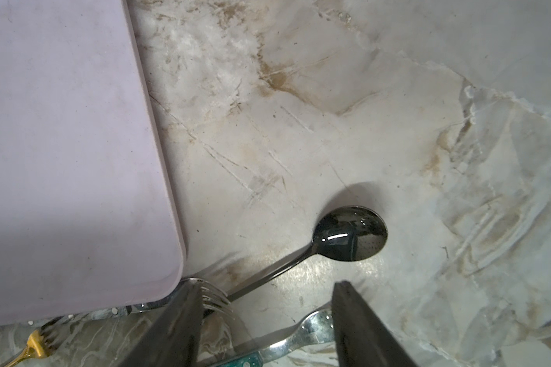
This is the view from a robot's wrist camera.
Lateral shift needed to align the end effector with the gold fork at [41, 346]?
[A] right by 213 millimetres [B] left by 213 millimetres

B

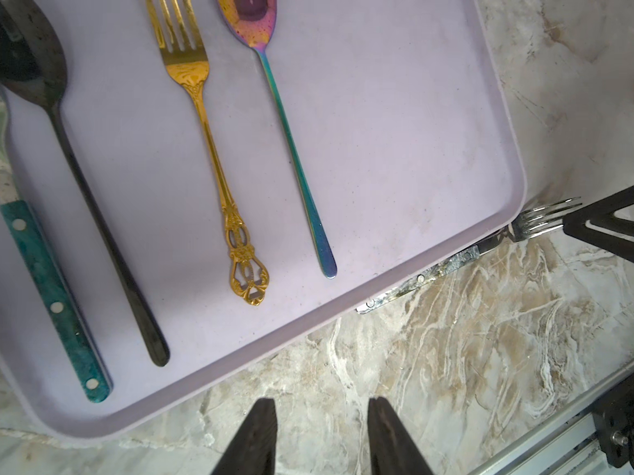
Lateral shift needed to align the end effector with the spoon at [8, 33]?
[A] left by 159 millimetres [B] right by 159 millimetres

A

